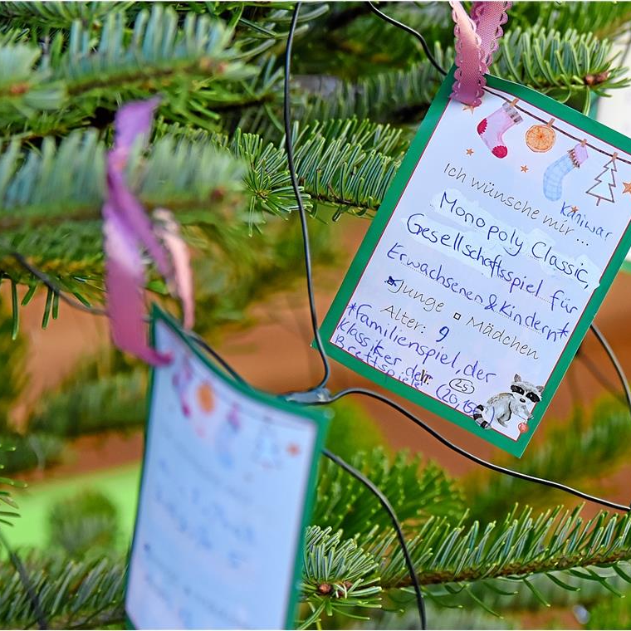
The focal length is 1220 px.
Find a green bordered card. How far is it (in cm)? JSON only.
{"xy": [493, 257], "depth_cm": 58.3}
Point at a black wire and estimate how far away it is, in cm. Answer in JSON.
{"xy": [469, 453], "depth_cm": 59.3}
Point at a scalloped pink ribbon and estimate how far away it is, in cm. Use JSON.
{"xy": [134, 240], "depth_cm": 45.8}
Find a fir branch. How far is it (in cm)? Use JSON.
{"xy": [30, 87], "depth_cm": 45.9}
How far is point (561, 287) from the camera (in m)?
0.580
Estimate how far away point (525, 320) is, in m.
0.583
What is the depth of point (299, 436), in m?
0.475
